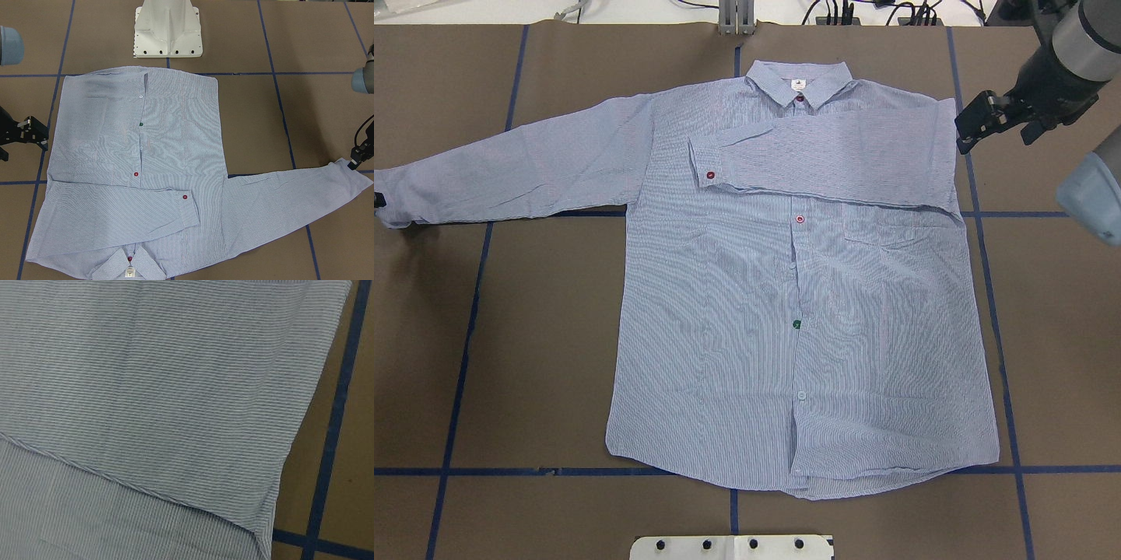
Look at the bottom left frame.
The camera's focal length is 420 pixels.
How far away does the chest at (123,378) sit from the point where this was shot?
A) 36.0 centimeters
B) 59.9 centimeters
A) 36.0 centimeters

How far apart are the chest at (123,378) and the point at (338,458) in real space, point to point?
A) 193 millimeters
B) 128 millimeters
A) 193 millimeters

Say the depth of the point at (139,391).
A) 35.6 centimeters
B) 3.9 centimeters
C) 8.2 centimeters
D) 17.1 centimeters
A) 35.6 centimeters

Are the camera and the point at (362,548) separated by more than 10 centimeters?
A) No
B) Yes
B) Yes

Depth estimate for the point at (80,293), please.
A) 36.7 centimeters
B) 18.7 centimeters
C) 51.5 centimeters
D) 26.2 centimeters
A) 36.7 centimeters

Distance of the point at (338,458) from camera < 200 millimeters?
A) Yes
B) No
B) No

